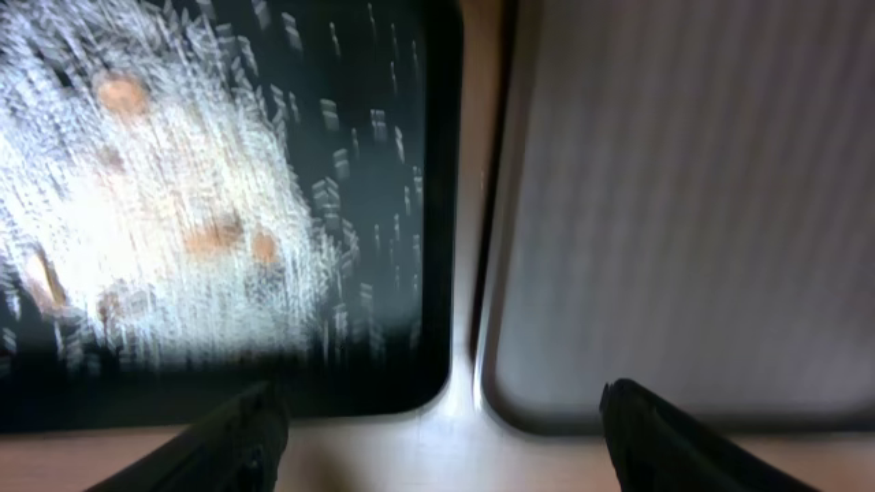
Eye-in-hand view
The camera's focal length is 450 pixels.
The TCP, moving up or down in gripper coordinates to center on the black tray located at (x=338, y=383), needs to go 8.5 centimeters down.
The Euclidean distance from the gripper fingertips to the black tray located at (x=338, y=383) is 13.8 centimeters.
